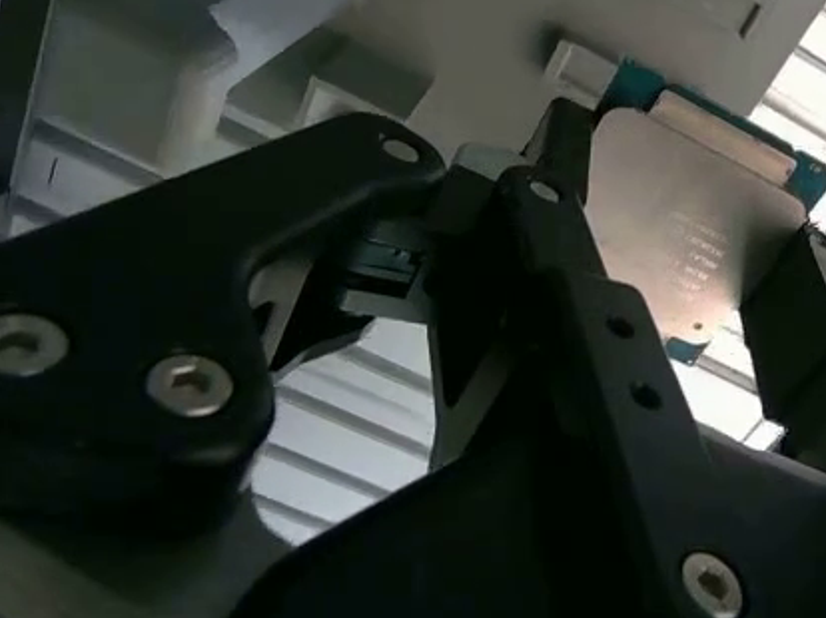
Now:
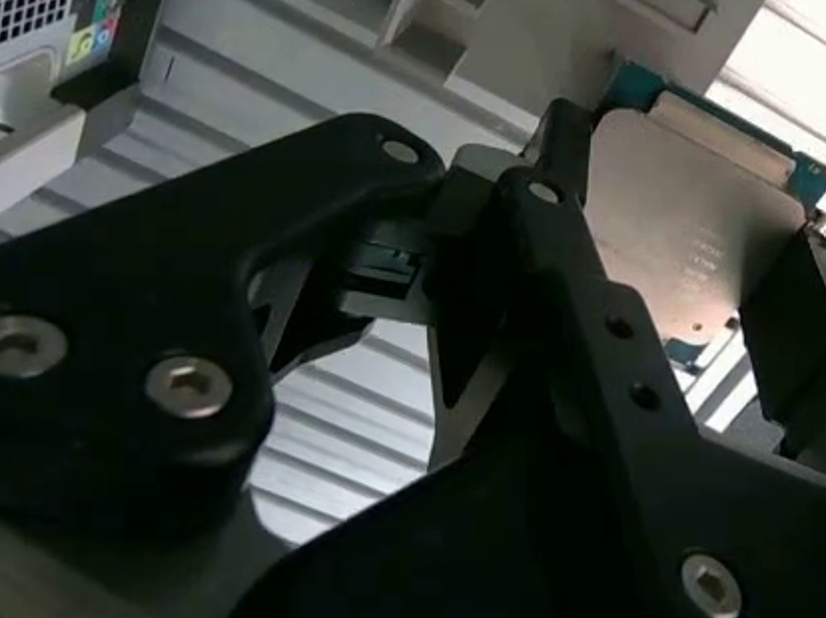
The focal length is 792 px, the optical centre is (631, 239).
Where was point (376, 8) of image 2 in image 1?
[287, 102]
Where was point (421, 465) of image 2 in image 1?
hidden
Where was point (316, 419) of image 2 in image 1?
hidden
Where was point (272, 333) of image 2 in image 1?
on the gripper
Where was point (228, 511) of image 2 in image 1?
on the gripper
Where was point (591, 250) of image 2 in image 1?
on the gripper
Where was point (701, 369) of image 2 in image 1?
hidden
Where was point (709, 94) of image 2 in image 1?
hidden
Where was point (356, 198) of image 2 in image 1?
on the gripper
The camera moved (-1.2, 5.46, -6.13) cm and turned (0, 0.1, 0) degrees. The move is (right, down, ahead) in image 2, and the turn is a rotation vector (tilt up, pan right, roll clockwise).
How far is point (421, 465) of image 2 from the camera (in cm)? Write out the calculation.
Same point in image 1: hidden, so can't triangulate
Estimated depth ≈ 50.6 cm
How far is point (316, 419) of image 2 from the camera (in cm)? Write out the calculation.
Same point in image 1: hidden, so can't triangulate
Estimated depth ≈ 48.7 cm
